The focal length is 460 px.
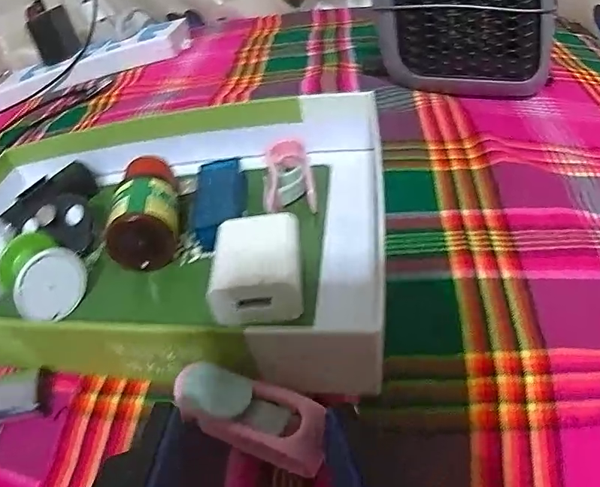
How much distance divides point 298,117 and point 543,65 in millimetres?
164

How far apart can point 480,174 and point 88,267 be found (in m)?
0.199

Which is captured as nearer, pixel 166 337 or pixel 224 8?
pixel 166 337

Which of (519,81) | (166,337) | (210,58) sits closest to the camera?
(166,337)

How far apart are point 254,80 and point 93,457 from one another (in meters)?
0.297

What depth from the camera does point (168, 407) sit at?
105 mm

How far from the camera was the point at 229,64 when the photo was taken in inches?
15.39

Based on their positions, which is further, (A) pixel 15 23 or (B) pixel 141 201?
(A) pixel 15 23

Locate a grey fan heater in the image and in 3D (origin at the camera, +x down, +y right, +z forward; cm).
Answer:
(463, 6), at (-14.2, 9.9, 23.7)

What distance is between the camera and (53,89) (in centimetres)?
45.5

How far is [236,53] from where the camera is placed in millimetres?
414

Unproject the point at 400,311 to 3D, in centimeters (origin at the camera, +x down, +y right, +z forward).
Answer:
(2.4, 3.7, 16.6)

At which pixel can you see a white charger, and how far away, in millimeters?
(256, 276), 159 millimeters

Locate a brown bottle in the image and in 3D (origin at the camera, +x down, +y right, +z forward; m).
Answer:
(143,220), at (-0.010, -0.063, 0.181)

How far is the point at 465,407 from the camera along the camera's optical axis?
0.134 metres

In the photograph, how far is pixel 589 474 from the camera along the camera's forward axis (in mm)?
109

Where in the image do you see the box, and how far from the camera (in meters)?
(313, 352), 0.128 meters

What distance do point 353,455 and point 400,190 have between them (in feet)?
0.491

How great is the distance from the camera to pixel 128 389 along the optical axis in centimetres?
15.5

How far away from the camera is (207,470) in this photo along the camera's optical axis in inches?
5.15

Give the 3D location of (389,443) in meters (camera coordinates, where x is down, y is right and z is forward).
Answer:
(0.060, 0.029, 0.130)
